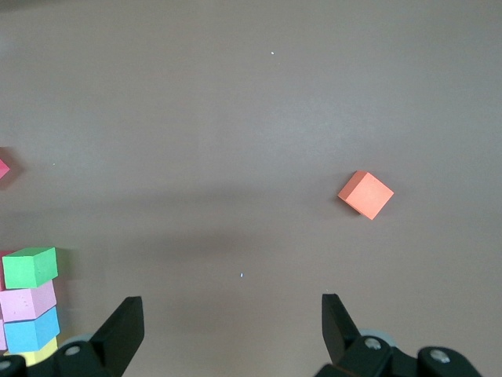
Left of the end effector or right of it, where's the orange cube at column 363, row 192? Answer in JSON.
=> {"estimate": "right"}
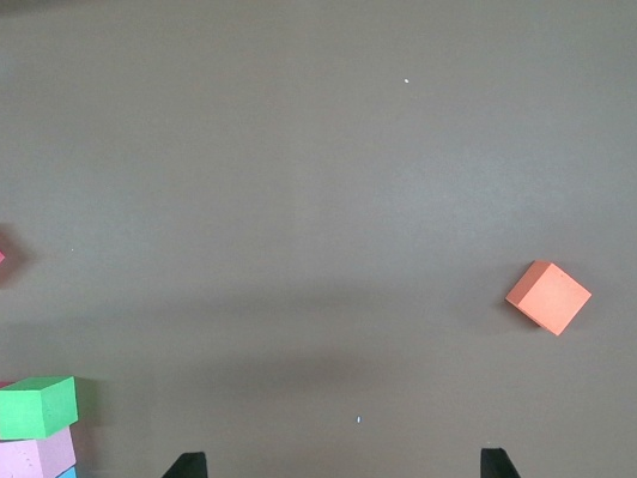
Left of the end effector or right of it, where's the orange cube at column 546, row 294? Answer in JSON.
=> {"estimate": "right"}
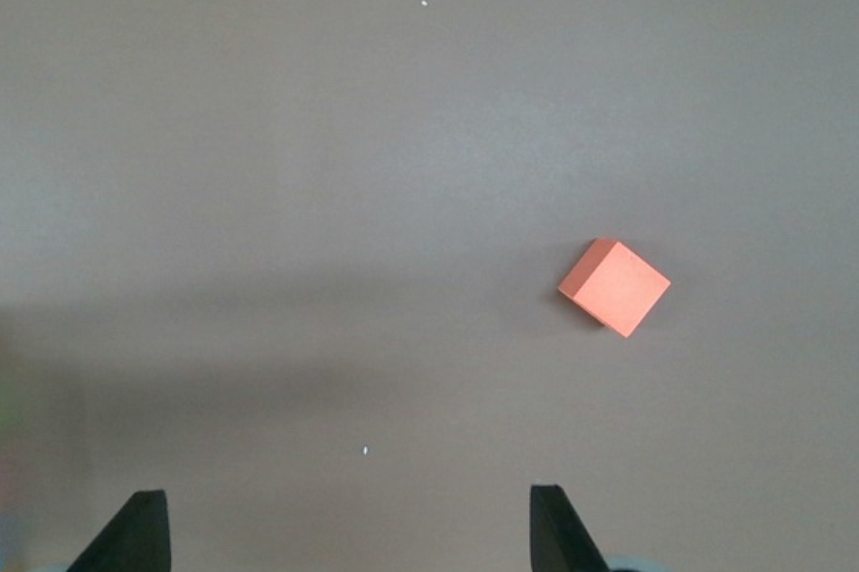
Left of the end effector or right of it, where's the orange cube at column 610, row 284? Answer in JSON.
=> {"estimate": "right"}
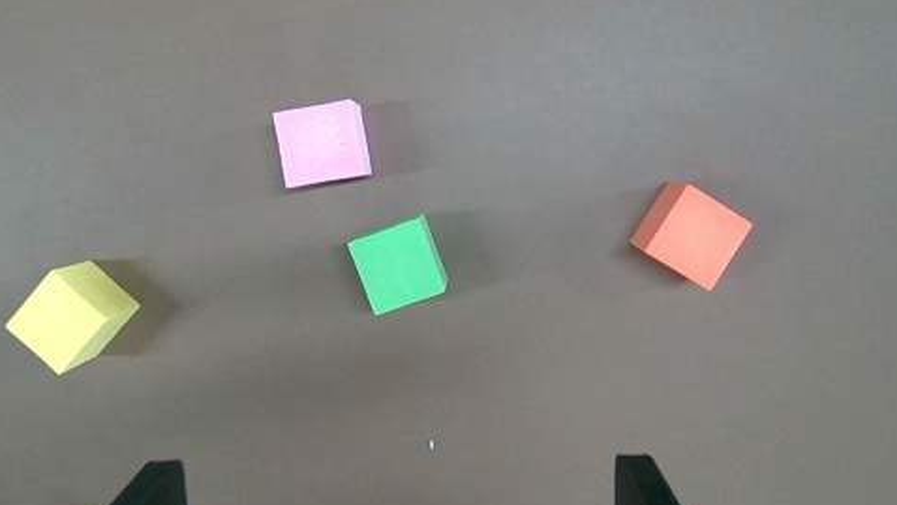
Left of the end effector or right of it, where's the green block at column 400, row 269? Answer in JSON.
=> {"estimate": "left"}
